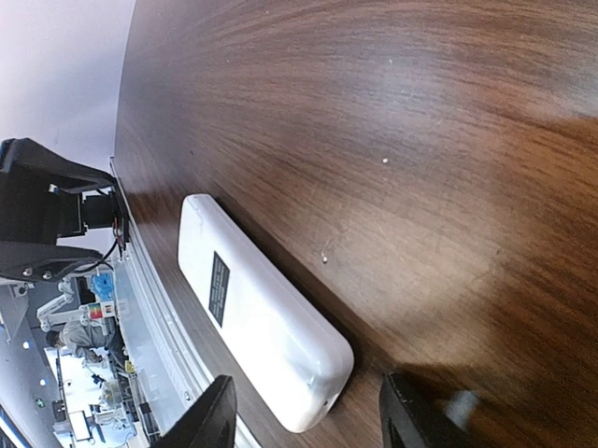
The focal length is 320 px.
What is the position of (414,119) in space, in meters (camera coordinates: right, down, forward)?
(0.031, -0.028, 0.081)

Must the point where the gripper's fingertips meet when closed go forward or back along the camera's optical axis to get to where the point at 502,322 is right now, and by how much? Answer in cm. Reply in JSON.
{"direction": "back", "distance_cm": 2.6}

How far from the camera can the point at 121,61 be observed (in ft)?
1.775

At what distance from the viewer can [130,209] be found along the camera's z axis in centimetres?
43.8

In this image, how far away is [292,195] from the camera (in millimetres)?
125

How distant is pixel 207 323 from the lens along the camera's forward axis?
214mm

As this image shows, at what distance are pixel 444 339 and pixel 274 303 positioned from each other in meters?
0.061

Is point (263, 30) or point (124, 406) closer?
point (263, 30)

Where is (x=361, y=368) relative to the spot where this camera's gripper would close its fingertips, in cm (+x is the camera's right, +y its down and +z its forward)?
(1.9, -0.2, 1.2)

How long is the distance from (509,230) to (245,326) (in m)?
0.106

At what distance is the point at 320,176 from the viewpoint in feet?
0.369

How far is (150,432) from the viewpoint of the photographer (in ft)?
2.076

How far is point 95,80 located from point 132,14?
16.2cm

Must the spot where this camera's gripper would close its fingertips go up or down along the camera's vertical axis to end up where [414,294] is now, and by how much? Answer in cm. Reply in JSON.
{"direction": "up", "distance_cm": 3.4}

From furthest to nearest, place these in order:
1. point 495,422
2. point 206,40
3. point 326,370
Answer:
point 206,40, point 326,370, point 495,422

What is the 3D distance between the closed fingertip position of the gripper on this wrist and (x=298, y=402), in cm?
1.6

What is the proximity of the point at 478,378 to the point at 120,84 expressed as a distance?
2.376ft

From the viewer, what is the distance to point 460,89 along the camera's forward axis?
0.228 ft

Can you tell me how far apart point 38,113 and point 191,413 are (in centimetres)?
74.8

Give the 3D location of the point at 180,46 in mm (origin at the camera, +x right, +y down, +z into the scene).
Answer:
(-104, -150, 227)

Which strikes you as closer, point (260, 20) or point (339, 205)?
point (339, 205)

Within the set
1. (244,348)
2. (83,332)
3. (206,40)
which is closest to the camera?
(244,348)

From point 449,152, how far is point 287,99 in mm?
73

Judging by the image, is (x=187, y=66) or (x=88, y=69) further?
(x=88, y=69)

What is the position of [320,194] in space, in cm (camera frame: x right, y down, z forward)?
(0.6, -1.0, 11.3)

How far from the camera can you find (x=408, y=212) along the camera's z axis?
0.282ft

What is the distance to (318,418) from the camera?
4.19 inches
